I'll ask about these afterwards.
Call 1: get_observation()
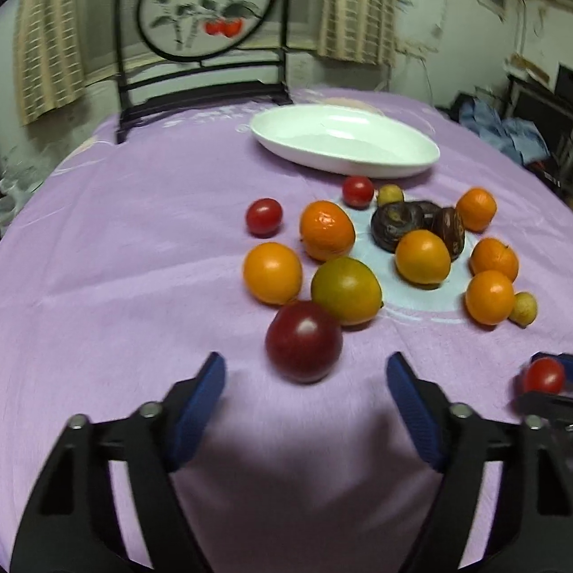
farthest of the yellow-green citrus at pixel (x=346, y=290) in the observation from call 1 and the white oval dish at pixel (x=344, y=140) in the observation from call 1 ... the white oval dish
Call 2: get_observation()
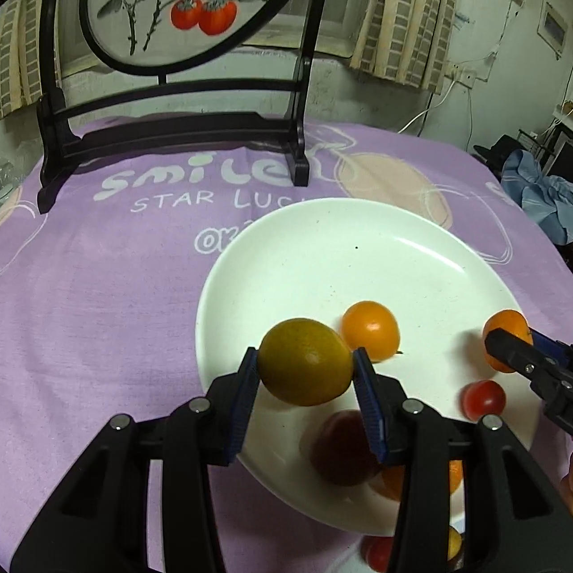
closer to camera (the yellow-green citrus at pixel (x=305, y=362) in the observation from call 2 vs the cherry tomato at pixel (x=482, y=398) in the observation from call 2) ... the yellow-green citrus
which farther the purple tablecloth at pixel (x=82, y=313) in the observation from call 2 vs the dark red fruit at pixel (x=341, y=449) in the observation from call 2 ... the purple tablecloth
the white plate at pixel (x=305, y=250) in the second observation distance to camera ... 0.22m
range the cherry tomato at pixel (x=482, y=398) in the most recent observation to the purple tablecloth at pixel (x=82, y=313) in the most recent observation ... 0.28m
